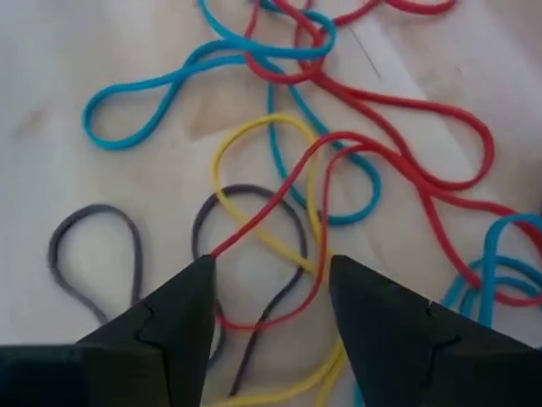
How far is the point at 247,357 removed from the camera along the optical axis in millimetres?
106

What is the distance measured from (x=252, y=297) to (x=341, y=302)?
0.029 meters

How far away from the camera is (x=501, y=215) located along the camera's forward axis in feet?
0.414

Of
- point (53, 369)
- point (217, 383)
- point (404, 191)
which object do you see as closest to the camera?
point (53, 369)

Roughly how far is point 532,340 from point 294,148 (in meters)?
0.093

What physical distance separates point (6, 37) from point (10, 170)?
0.212ft

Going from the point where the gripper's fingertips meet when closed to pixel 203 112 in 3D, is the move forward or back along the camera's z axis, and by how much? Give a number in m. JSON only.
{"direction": "forward", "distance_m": 0.027}

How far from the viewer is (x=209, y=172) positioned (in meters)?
0.128

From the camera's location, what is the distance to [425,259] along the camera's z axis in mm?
120

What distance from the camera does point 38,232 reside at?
11.7cm

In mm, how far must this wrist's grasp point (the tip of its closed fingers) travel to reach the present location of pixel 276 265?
7

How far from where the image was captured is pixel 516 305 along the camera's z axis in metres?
0.113

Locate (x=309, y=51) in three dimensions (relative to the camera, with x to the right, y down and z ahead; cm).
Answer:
(1.4, -5.5, 13.5)

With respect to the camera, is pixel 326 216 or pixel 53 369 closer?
pixel 53 369

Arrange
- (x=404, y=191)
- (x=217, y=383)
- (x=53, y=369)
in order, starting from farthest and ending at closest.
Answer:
(x=404, y=191), (x=217, y=383), (x=53, y=369)

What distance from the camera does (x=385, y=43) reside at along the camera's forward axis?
15.1 centimetres

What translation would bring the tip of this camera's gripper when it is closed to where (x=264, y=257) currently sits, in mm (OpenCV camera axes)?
(-3, -3, 8)

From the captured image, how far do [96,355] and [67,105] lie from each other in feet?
0.426

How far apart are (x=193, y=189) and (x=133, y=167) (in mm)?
24

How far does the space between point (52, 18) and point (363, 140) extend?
5.53 inches

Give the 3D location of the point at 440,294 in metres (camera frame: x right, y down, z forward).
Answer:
(0.052, 0.028, 0.117)

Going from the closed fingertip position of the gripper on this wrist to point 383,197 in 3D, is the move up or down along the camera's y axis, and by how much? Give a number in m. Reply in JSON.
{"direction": "up", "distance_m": 0.022}

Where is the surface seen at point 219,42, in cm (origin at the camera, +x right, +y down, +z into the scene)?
(-2.1, -6.4, 14.5)

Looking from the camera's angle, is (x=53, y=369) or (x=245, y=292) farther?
(x=245, y=292)

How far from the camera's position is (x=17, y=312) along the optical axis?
0.108m

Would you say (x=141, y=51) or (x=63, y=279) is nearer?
(x=63, y=279)

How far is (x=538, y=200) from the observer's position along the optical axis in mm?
129
